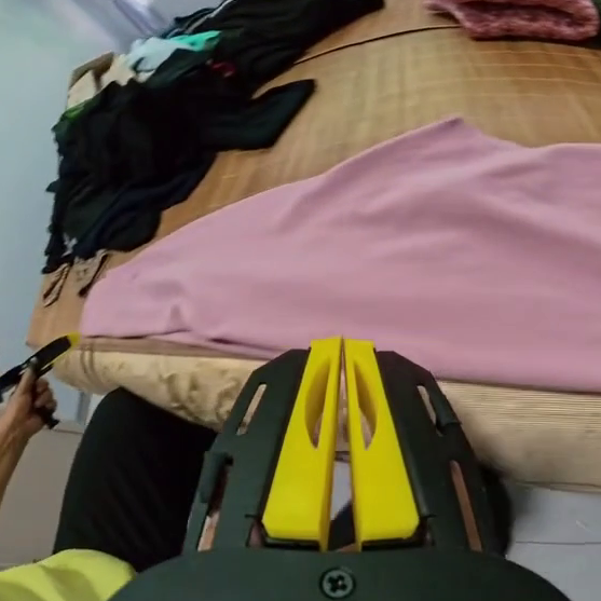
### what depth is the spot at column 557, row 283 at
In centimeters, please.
16.1 centimeters, roughly.

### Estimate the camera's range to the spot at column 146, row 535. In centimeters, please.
About 27.5 centimeters.

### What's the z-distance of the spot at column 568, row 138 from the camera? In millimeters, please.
I'd say 212 millimeters.

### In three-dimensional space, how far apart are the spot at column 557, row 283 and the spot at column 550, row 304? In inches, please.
Roughly 0.7 inches in a straight line.

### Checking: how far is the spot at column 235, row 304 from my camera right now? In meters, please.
Somewhere near 0.303 meters.

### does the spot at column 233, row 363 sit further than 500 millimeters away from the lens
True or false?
false

